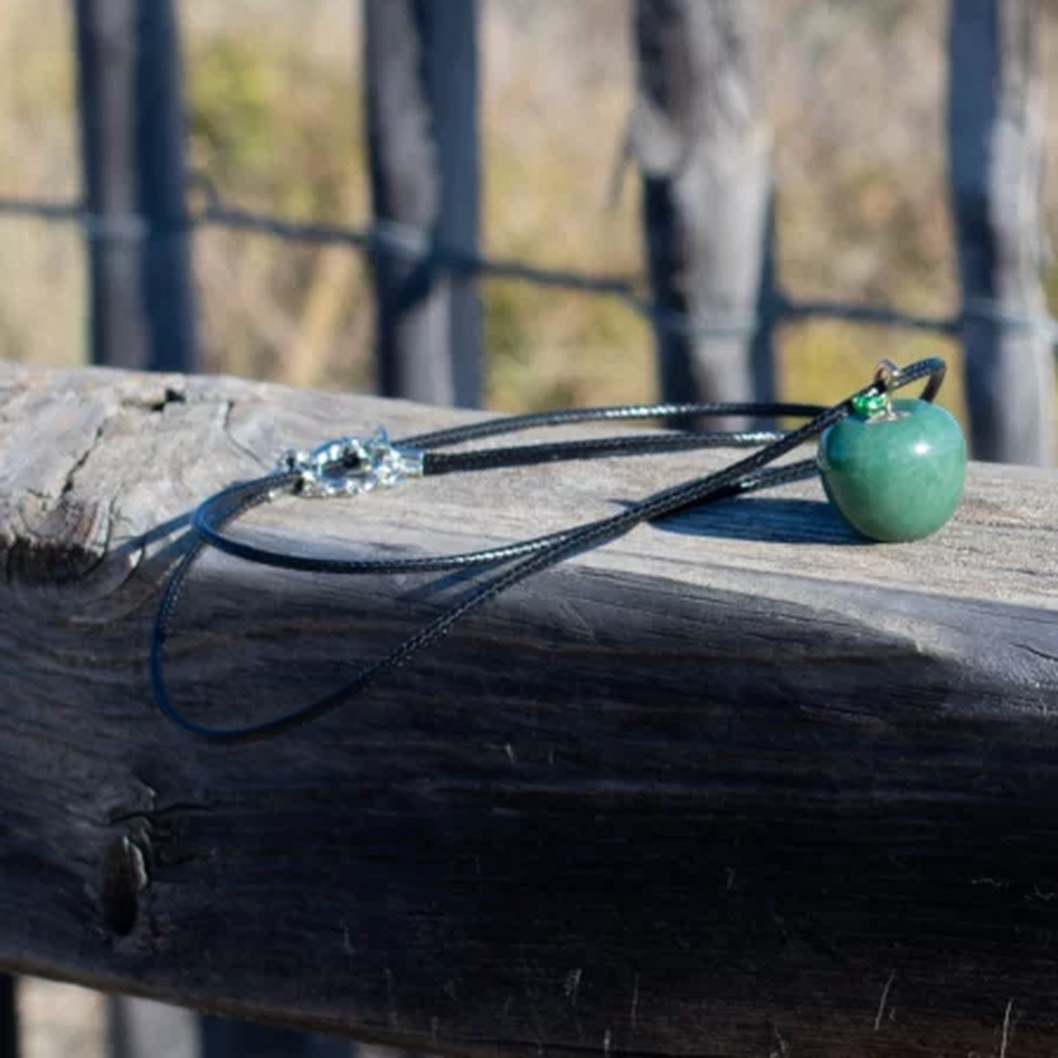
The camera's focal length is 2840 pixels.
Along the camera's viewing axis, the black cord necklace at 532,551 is 38.2 cm out.
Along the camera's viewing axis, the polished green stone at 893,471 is 38.5 cm out.
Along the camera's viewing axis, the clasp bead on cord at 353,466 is 41.7 cm out.
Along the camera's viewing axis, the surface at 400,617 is 38.6 cm out.
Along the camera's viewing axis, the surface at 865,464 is 38.8 cm out.
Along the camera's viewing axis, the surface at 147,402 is 43.9 cm out.
